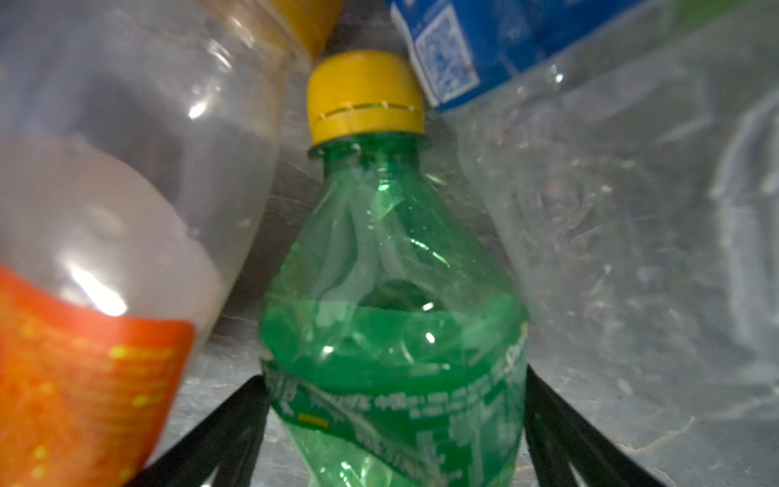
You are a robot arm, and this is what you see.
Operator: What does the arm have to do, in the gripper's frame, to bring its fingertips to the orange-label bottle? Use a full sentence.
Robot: In gripper coordinates, the offset from the fingertips to the orange-label bottle is 2.2 inches left, 1.7 inches up and 1.0 inches back.
